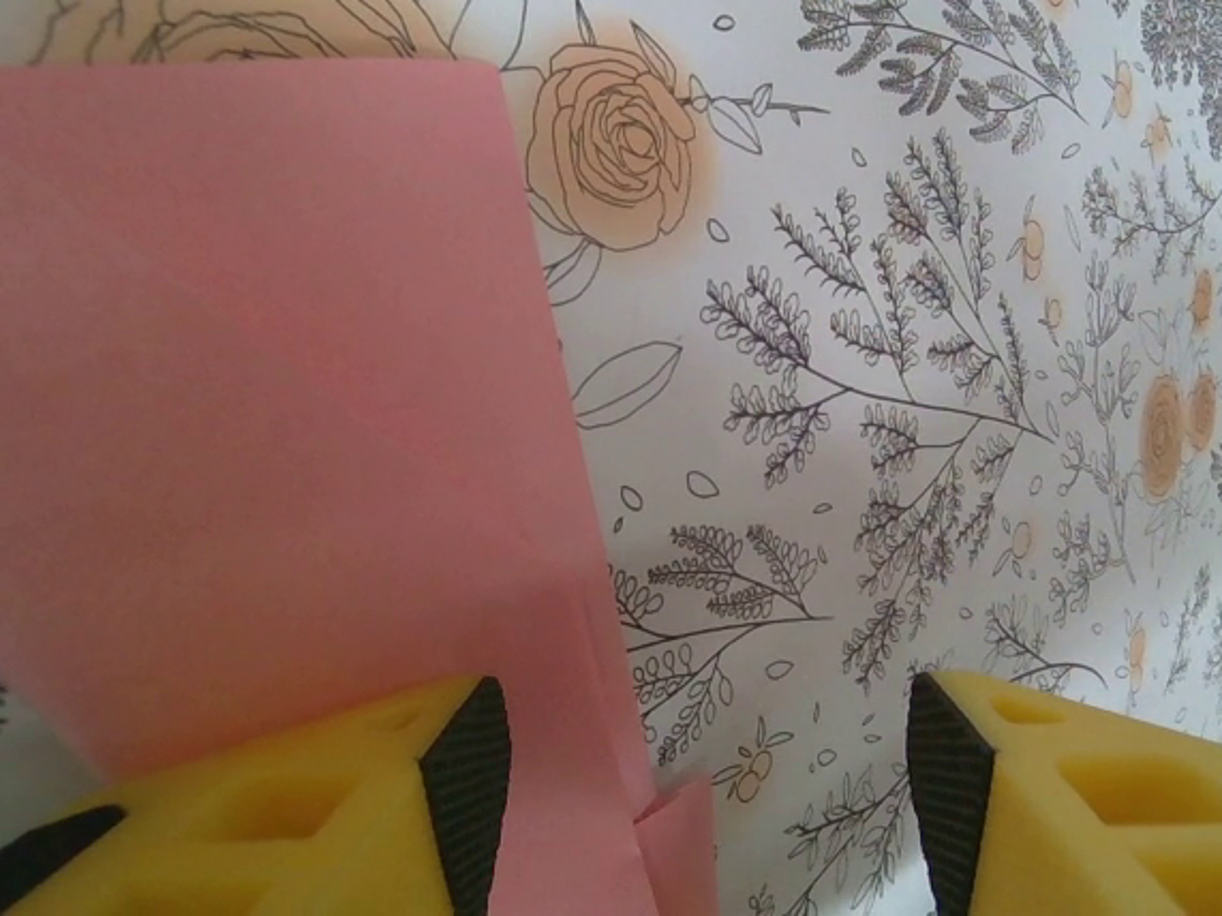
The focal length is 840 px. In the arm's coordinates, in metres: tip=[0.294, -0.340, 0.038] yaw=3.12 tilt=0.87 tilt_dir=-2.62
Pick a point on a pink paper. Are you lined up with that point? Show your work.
Pink paper: at (296, 493)
Spot straight below the gripper: (600, 666)
Offset right in the image ≈ -0.037 m
Offset up in the image ≈ 0.027 m
Image right, in the arm's axes = (cos(yaw), sin(yaw)) = (cos(3.12), sin(3.12)) = (-1.000, 0.022)
Image up, in the arm's axes = (-sin(yaw), cos(yaw)) = (-0.022, -1.000)
Move = offset right * image right + offset up * image up = -0.037 * (-1.000, 0.022) + 0.027 * (-0.022, -1.000) = (0.036, -0.028) m
New position = tip + move = (0.294, -0.340) + (0.036, -0.028) = (0.330, -0.368) m
Length of the move = sqrt(0.036^2 + (-0.028)^2) = 0.046 m
Lined up (within 0.02 m)? 0.046 >= 0.02, so no
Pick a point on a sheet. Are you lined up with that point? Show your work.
Sheet: at (949, 200)
Spot straight below the gripper: (600, 666)
Offset right in the image ≈ 0.089 m
Offset up in the image ≈ 0.071 m
Image right, in the arm's axes = (cos(yaw), sin(yaw)) = (cos(3.12), sin(3.12)) = (-1.000, 0.022)
Image up, in the arm's axes = (-sin(yaw), cos(yaw)) = (-0.022, -1.000)
Move = offset right * image right + offset up * image up = 0.089 * (-1.000, 0.022) + 0.071 * (-0.022, -1.000) = (-0.091, -0.069) m
New position = tip + move = (0.294, -0.340) + (-0.091, -0.069) = (0.203, -0.409) m
Length of the move = sqrt((-0.091)^2 + (-0.069)^2) = 0.114 m
Lined up (within 0.02 m)? 0.114 >= 0.02, so no
